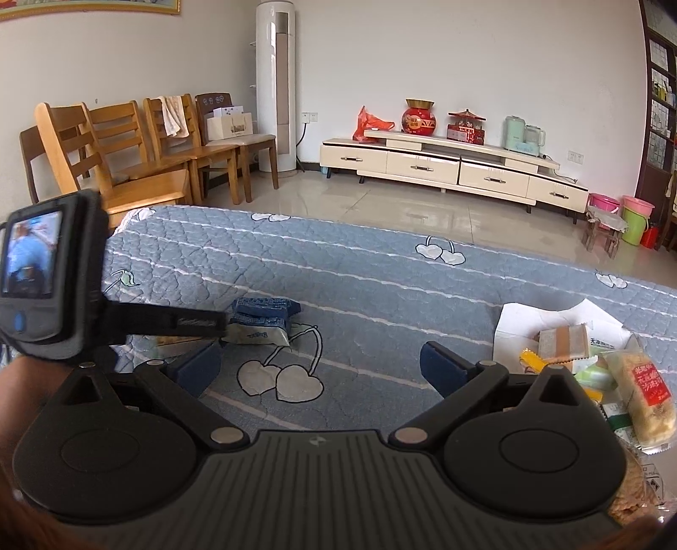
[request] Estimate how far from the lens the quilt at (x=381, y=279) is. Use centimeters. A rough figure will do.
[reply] 34
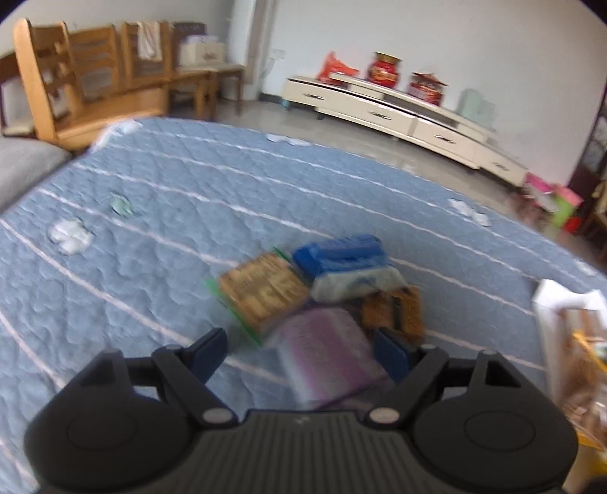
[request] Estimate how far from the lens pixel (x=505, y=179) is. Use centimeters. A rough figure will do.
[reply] 190
